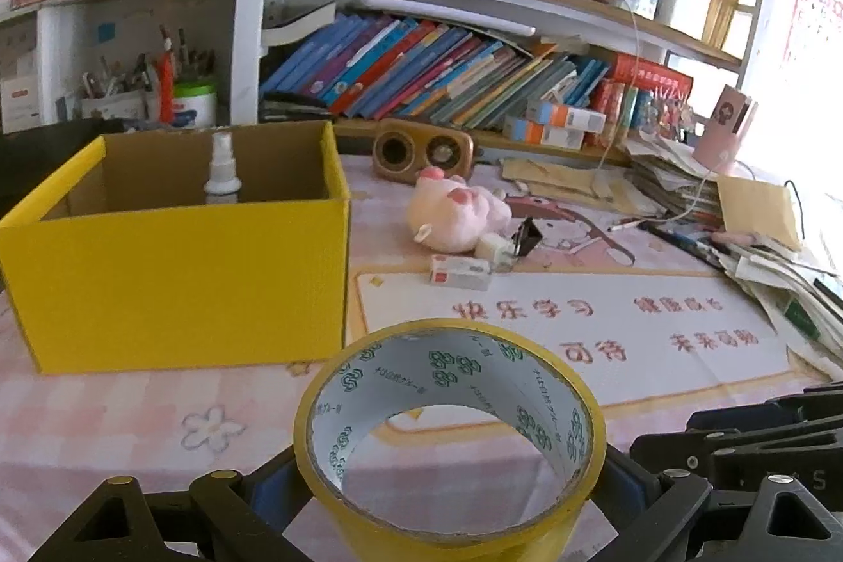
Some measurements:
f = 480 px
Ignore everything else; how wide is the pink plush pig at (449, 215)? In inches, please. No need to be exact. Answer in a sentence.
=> In reality, the pink plush pig at (449, 215) is 3 inches wide.
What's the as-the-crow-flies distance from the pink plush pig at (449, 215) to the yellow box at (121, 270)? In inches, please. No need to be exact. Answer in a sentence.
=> The pink plush pig at (449, 215) and the yellow box at (121, 270) sit about 11 inches from each other.
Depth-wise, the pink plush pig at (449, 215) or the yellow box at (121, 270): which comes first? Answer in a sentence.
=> Out of the pink plush pig at (449, 215) and the yellow box at (121, 270), closest to the camera is the yellow box.
